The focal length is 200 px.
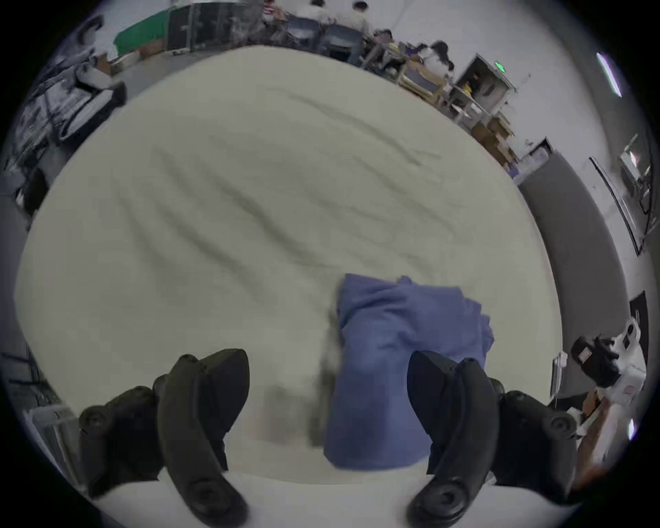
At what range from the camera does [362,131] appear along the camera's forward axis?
0.324 metres

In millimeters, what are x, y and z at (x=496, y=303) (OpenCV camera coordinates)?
(321, 73, 283)

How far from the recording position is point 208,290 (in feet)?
0.507

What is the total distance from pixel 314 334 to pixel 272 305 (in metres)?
0.048

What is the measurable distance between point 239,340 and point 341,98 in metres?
0.549

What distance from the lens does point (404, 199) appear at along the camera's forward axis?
0.923 feet

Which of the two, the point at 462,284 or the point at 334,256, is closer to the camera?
the point at 334,256

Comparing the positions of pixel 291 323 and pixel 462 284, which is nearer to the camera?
pixel 291 323

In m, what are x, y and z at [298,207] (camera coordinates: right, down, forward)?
(-0.035, -0.065, 0.213)

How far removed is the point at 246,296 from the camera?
0.166 meters

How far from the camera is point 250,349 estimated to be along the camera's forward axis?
6.00 inches

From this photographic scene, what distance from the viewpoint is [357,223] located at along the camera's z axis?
9.10 inches

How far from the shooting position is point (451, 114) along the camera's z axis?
3116 millimetres

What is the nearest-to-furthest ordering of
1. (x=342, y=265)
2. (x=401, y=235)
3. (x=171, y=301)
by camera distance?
1. (x=171, y=301)
2. (x=342, y=265)
3. (x=401, y=235)

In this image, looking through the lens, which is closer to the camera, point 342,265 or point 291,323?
point 291,323

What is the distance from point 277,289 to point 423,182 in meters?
0.324

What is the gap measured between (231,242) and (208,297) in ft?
0.189

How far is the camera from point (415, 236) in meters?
0.259

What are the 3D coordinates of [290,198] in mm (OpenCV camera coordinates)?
(-46, -76, 213)

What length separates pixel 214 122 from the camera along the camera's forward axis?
226mm

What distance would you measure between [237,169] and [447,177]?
44.0 centimetres

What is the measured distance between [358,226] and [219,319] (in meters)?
0.180

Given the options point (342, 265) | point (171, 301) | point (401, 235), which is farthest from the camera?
point (401, 235)
